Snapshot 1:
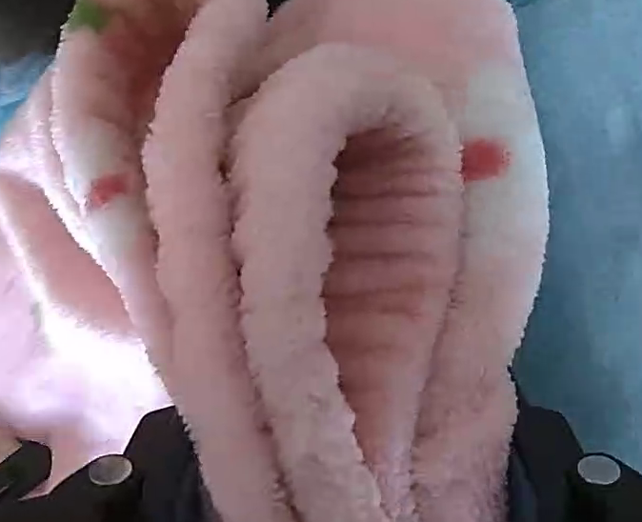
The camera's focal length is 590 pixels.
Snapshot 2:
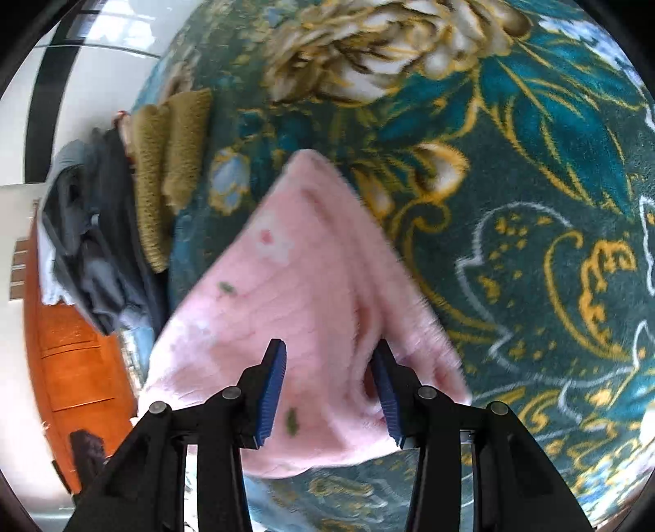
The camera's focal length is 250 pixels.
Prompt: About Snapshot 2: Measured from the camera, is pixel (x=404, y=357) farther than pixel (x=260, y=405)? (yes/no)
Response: yes

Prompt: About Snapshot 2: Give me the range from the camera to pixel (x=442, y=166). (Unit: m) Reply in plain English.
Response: Pixel (x=442, y=166) has a depth from the camera of 0.098 meters.

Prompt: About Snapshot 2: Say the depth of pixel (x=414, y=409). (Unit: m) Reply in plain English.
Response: The distance from the camera to pixel (x=414, y=409) is 0.073 meters.

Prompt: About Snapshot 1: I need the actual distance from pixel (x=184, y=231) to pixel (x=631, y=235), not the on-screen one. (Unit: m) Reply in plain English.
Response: Measured in 3D, the distance from pixel (x=184, y=231) to pixel (x=631, y=235) is 0.113 meters.

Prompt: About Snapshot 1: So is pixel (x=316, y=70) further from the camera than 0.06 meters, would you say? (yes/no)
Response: yes

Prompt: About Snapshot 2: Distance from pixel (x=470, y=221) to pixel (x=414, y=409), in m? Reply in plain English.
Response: The vector from pixel (x=414, y=409) to pixel (x=470, y=221) has a length of 0.079 meters.

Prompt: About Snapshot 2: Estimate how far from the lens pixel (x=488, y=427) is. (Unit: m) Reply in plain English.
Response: From the lens, pixel (x=488, y=427) is about 0.057 meters away.

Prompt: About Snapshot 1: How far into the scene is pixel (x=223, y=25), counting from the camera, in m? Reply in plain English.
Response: The distance between the lens and pixel (x=223, y=25) is 0.093 meters.

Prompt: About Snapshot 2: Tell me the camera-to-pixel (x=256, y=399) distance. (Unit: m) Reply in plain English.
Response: Relative to the camera, pixel (x=256, y=399) sits at a depth of 0.078 meters.

